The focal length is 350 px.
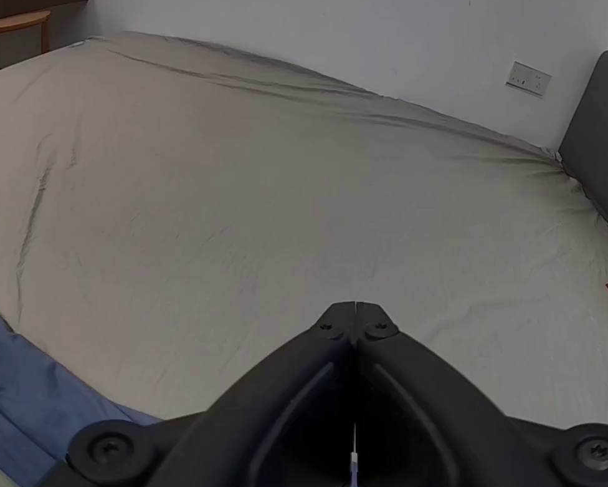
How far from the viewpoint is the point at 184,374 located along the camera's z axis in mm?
379

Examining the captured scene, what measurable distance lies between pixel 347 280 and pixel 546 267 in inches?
17.56

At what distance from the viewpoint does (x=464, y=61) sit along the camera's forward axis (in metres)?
1.09

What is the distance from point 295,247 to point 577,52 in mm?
1331

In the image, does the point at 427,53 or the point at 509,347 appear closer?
the point at 509,347

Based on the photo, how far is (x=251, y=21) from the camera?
3.838 ft

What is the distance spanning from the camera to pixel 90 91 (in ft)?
2.62

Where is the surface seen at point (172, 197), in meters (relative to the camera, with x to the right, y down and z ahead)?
(-0.227, -0.070, 0.586)

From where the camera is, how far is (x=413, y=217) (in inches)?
26.72

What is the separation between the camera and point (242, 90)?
99.2 centimetres

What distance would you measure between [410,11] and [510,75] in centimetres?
46.8

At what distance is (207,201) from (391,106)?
2.776ft

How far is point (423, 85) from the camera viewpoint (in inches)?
46.59

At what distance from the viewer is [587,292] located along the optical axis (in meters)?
0.58

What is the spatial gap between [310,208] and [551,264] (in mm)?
525

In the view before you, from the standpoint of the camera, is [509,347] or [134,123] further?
[134,123]

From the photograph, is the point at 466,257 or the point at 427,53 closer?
the point at 466,257

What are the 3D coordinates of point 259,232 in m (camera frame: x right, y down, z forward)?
(-0.072, -0.017, 0.573)

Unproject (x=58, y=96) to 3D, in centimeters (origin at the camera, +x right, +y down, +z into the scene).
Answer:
(-66.5, -33.1, 74.3)

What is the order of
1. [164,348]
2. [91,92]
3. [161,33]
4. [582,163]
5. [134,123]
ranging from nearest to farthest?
[164,348], [134,123], [91,92], [582,163], [161,33]

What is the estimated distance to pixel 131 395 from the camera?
1.126 feet

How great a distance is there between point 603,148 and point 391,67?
2.782 feet

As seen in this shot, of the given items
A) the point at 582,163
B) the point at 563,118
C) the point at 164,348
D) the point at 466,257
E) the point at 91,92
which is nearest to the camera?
the point at 164,348
